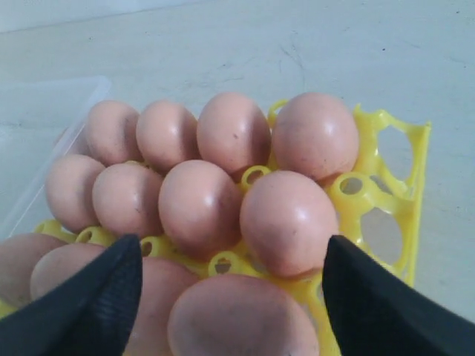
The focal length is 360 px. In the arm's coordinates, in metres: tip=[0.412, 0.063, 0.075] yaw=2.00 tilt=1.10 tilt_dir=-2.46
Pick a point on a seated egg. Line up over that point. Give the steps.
Seated egg: pixel (245, 319)
Going straight down, the gripper lands at: (256, 280)
Error right in the image: about -0.003 m
Error up in the image: about -0.013 m
Image right, in the arm's axes = (cos(yaw), sin(yaw)) = (cos(2.00), sin(2.00)) = (-0.416, 0.909)
Image up, in the arm's axes = (-sin(yaw), cos(yaw)) = (-0.909, -0.416)
Move = error right * image right + error up * image up = -0.003 * (-0.416, 0.909) + (-0.013) * (-0.909, -0.416) = (0.013, 0.003) m
Target = tip + move = (0.412, 0.063) + (0.013, 0.003) = (0.425, 0.066) m
Length of the move = sqrt(0.013^2 + 0.003^2) = 0.013 m
Lined up before the move (within 0.02 m)? 0.013 < 0.02, so yes
